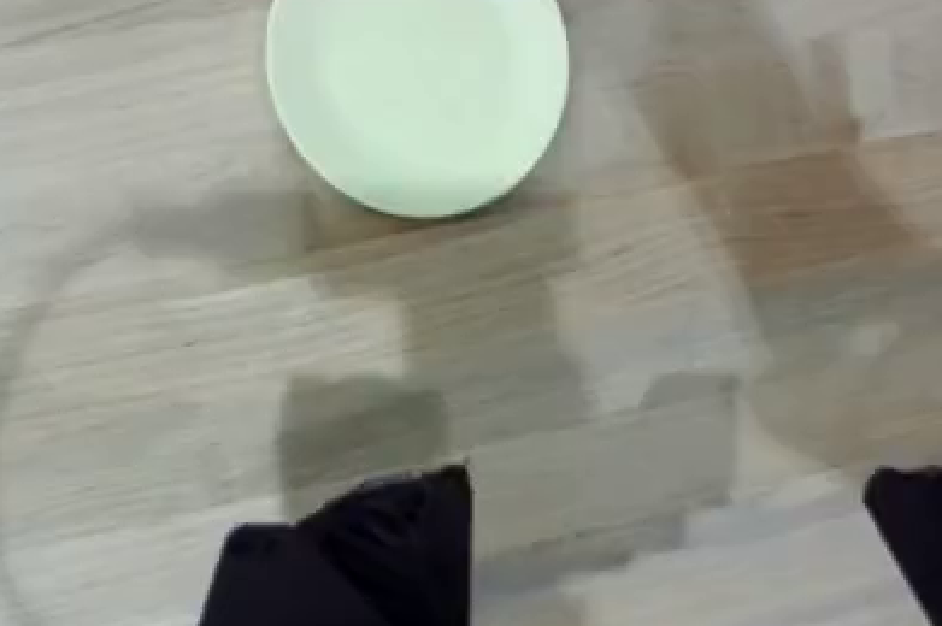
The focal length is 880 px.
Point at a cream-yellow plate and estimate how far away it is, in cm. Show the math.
Location: (415, 92)
Endpoints: (271, 101), (564, 101)
Span in the image = 564 − 271 = 293 px
Real span ≈ 11.2 cm
Depth = focal length × real span / span in the image = 880 × 11.2 / 293 = 33.6 cm
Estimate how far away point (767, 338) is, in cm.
37.8
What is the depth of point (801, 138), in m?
0.367
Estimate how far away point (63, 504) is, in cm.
34.3
